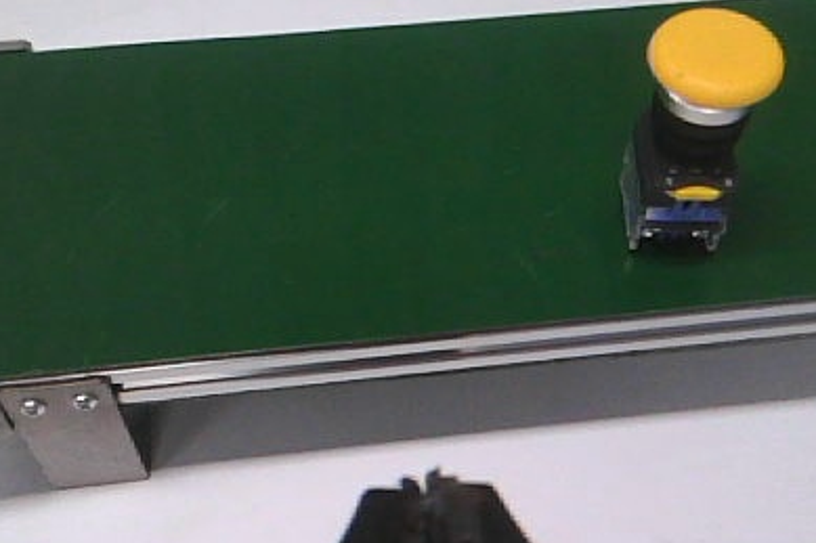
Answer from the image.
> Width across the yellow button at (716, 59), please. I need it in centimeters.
I'd estimate 4 centimeters.
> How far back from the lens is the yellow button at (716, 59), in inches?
It's about 12 inches away.
